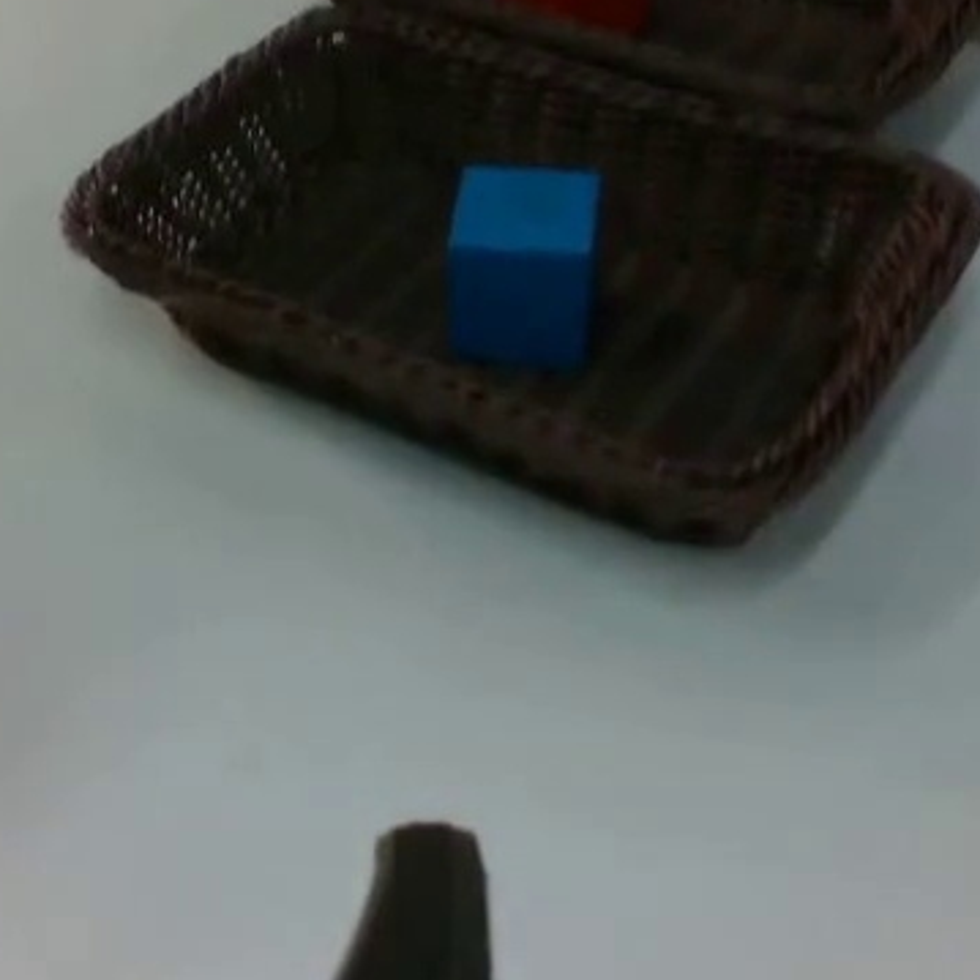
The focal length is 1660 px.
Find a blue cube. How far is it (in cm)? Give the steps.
Location: (525, 219)
Edges: (515, 363), (527, 170)
Size in pixels = √((527 - 515)² + (363 - 170)²) = 193 px
True size ≈ 6.9 cm
Depth = focal length × true size / size in pixels = 1660 × 6.9 / 193 = 59.3 cm
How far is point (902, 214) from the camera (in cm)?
57.9
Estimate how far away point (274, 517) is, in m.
0.569
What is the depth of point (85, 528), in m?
0.571
